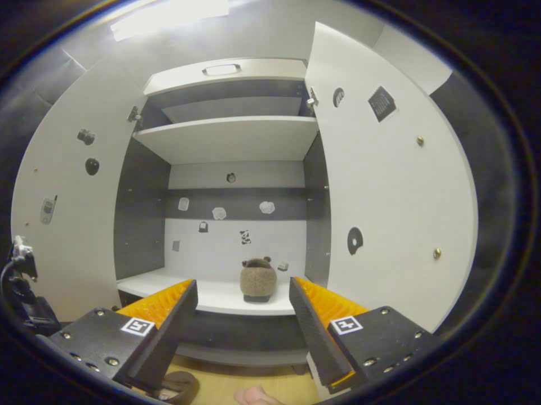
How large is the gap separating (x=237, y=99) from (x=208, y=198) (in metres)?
0.392

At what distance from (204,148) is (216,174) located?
13.3cm

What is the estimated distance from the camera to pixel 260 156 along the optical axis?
58.9 centimetres

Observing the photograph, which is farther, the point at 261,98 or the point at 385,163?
the point at 261,98

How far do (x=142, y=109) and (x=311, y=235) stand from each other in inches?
25.85

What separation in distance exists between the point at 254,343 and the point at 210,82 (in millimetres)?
833

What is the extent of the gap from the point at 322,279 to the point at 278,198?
0.324 m

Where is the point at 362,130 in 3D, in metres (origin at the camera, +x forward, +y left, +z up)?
(0.194, -0.121, 0.104)

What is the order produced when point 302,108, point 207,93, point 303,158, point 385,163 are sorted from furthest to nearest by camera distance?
point 303,158 > point 302,108 > point 207,93 > point 385,163

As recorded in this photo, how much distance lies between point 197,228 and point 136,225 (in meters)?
0.215

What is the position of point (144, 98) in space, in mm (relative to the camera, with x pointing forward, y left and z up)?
(351, 354, 361)

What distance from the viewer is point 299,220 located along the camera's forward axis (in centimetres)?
58.0

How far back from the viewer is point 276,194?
59.9 cm

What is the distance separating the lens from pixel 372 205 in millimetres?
188

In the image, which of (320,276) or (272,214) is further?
(272,214)

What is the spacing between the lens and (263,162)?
626 mm

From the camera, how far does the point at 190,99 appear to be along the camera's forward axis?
1.446ft

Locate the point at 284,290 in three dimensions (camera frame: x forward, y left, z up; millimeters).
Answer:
(403, -42, -248)

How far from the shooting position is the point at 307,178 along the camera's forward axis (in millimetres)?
569

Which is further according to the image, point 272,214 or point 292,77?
point 272,214

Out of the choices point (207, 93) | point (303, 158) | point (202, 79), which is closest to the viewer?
point (202, 79)

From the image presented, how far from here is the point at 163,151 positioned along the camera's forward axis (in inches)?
19.15

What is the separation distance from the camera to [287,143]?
0.493 metres
